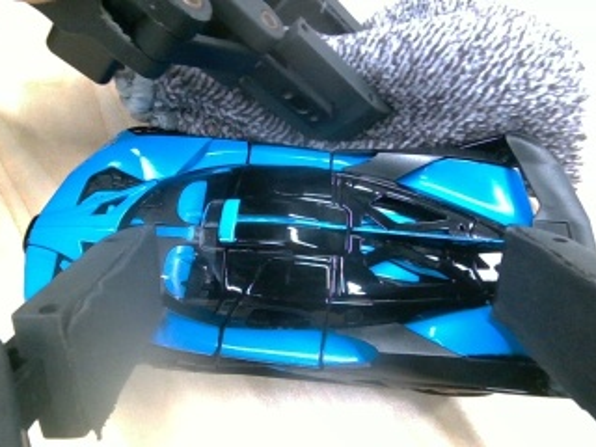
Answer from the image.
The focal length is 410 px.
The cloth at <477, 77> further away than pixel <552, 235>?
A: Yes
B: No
A

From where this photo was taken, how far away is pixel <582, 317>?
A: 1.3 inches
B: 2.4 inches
B

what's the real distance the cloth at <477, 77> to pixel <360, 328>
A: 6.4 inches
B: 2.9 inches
B

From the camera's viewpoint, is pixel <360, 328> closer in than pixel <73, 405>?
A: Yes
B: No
B

